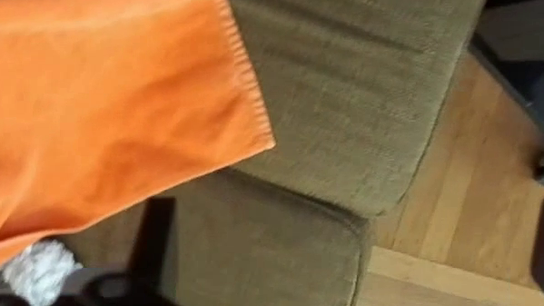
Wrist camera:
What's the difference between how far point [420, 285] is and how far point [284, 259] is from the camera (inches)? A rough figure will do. 20 inches
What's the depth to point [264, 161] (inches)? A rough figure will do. 29 inches
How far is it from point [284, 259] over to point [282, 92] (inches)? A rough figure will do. 7 inches
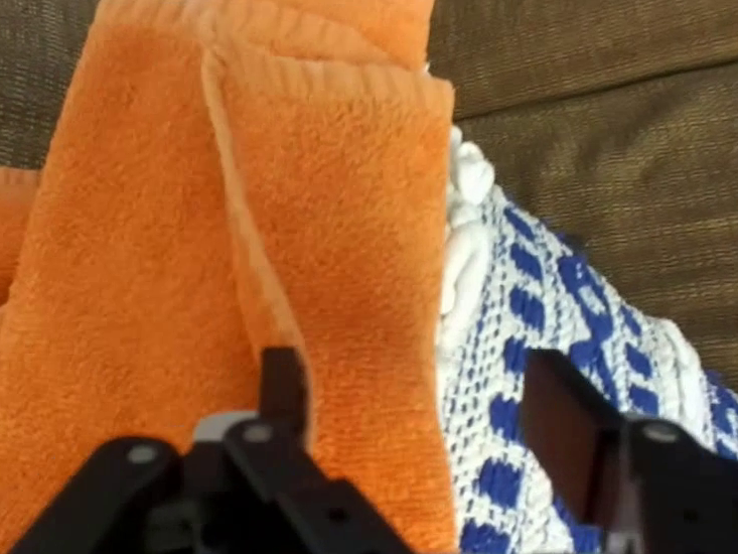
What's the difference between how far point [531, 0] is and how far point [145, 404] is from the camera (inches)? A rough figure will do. 20 inches
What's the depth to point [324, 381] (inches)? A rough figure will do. 7 inches
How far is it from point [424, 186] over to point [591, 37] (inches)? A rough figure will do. 20 inches
